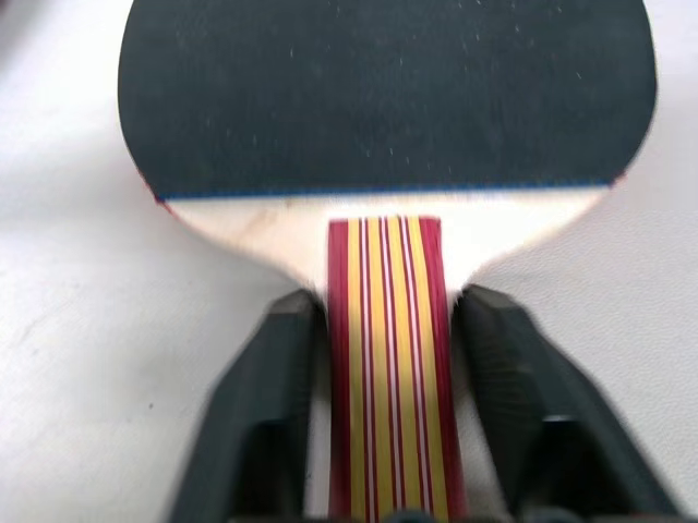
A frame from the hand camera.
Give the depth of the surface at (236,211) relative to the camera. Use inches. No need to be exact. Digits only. 4
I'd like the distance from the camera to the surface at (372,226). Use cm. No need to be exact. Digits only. 9
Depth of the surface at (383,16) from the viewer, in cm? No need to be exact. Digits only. 11
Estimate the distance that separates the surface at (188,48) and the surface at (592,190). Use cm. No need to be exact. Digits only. 10
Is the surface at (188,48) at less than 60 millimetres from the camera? No
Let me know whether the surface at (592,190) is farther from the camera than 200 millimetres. No
